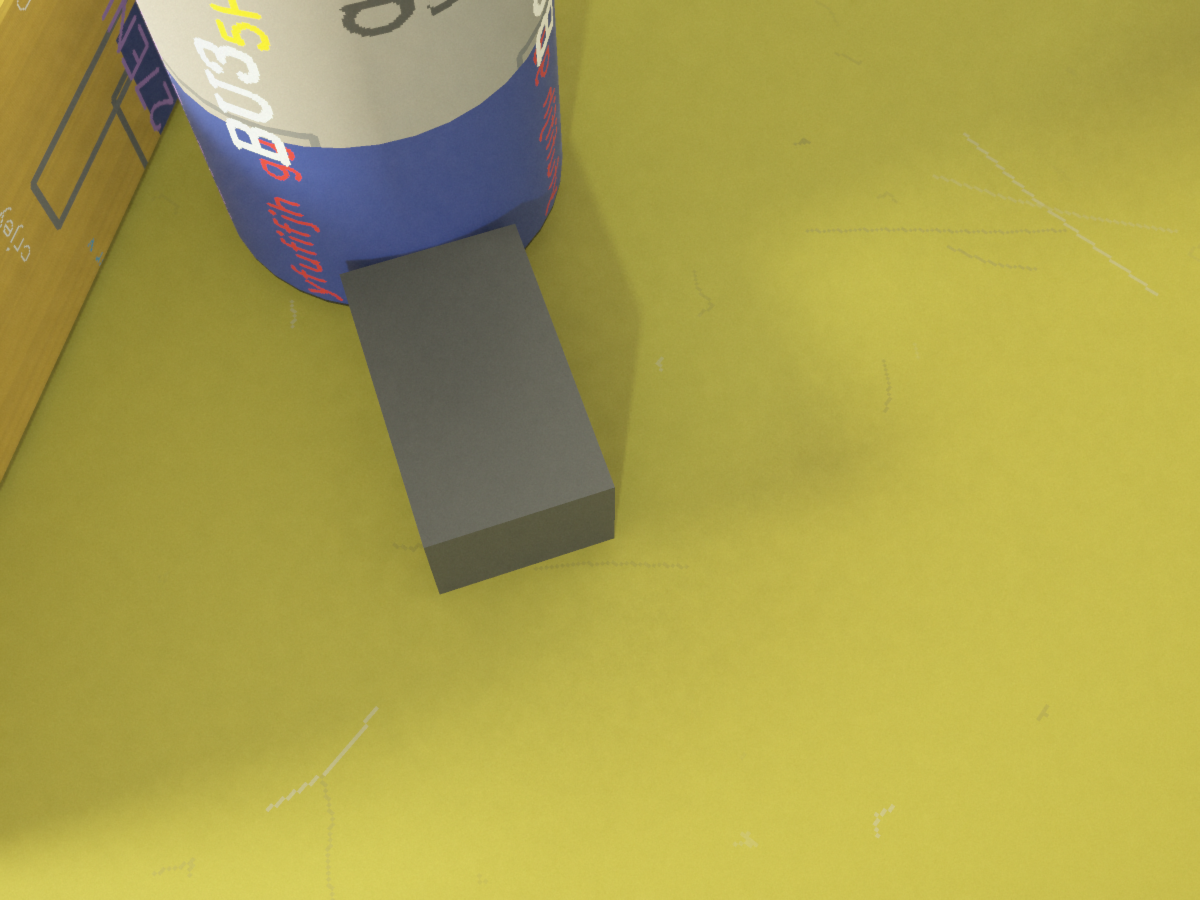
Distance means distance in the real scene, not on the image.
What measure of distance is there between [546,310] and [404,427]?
0.03 metres

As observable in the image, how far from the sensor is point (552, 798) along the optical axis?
0.22 meters

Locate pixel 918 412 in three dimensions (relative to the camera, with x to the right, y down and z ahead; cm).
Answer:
(5.8, -0.7, 25.0)

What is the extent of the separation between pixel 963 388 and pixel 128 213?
164 mm

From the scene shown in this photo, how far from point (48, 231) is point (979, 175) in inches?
6.91

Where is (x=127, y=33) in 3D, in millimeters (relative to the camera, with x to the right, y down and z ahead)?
(-87, -77, 253)

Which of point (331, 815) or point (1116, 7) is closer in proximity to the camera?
point (331, 815)

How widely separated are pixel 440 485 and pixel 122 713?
0.07m

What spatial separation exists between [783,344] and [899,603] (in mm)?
54

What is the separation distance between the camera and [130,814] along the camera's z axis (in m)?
0.22

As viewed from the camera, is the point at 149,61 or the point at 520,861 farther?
the point at 149,61

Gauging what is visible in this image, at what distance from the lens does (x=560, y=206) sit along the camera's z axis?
0.27 metres

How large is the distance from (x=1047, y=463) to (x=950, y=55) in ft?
0.31

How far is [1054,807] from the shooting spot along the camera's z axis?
220 mm

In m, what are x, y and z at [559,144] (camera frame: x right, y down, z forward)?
(-0.008, -0.058, 0.259)

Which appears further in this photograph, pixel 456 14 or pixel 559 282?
pixel 559 282

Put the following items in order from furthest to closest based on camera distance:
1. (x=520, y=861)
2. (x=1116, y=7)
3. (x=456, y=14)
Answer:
(x=1116, y=7)
(x=520, y=861)
(x=456, y=14)

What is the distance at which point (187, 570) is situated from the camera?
0.24m

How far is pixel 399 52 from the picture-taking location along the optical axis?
19.6 cm

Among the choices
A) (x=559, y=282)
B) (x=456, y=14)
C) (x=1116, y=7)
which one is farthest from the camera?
(x=1116, y=7)

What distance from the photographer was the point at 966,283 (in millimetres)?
262

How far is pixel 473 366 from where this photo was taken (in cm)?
23.0

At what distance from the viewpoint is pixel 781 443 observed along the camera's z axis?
0.25 metres
